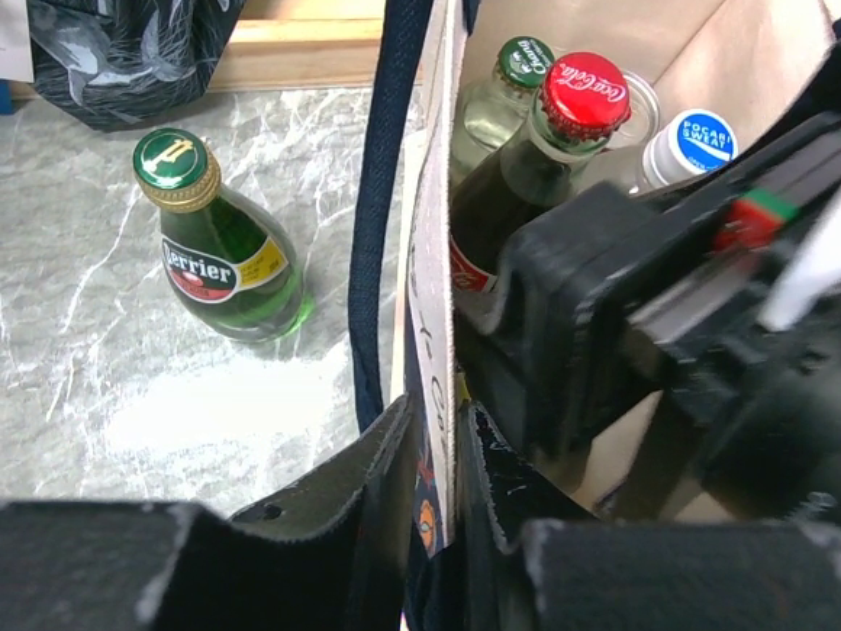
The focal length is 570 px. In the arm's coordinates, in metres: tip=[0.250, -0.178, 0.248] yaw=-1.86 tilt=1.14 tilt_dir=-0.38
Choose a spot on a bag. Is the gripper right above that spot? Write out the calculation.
Bag: pixel (118, 57)
Going straight down, the gripper lands at: (439, 410)
Error right in the image ~ -0.172 m
Error up in the image ~ 0.224 m
Image right, in the arm's axes = (cos(yaw), sin(yaw)) = (cos(-1.86), sin(-1.86)) = (-0.285, -0.958)
Image up, in the arm's axes = (-sin(yaw), cos(yaw)) = (0.958, -0.285)
Move = error right * image right + error up * image up = -0.172 * (-0.285, -0.958) + 0.224 * (0.958, -0.285) = (0.264, 0.101) m
New position = tip + move = (0.250, -0.178) + (0.264, 0.101) = (0.514, -0.077) m
Length of the move = sqrt(0.264**2 + 0.101**2) = 0.283 m
Lined up (within 0.02 m)? 0.283 >= 0.02, so no
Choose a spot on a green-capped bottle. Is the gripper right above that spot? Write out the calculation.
Green-capped bottle: pixel (226, 253)
Going straight down, the gripper lands at: (439, 410)
Error right in the image ~ -0.081 m
Error up in the image ~ 0.080 m
Image right, in the arm's axes = (cos(yaw), sin(yaw)) = (cos(-1.86), sin(-1.86)) = (-0.285, -0.958)
Image up, in the arm's axes = (-sin(yaw), cos(yaw)) = (0.958, -0.285)
Move = error right * image right + error up * image up = -0.081 * (-0.285, -0.958) + 0.080 * (0.958, -0.285) = (0.100, 0.055) m
New position = tip + move = (0.250, -0.178) + (0.100, 0.055) = (0.350, -0.123) m
Length of the move = sqrt(0.100**2 + 0.055**2) = 0.114 m
Lined up (within 0.02 m)? 0.114 >= 0.02, so no
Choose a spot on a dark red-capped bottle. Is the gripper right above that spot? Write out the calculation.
Dark red-capped bottle: pixel (527, 179)
Going straight down, the gripper lands at: (439, 410)
Error right in the image ~ 0.034 m
Error up in the image ~ 0.088 m
Image right, in the arm's axes = (cos(yaw), sin(yaw)) = (cos(-1.86), sin(-1.86)) = (-0.285, -0.958)
Image up, in the arm's axes = (-sin(yaw), cos(yaw)) = (0.958, -0.285)
Move = error right * image right + error up * image up = 0.034 * (-0.285, -0.958) + 0.088 * (0.958, -0.285) = (0.075, -0.058) m
New position = tip + move = (0.250, -0.178) + (0.075, -0.058) = (0.325, -0.236) m
Length of the move = sqrt(0.075**2 + (-0.058)**2) = 0.095 m
Lined up (within 0.02 m)? 0.095 >= 0.02, so no
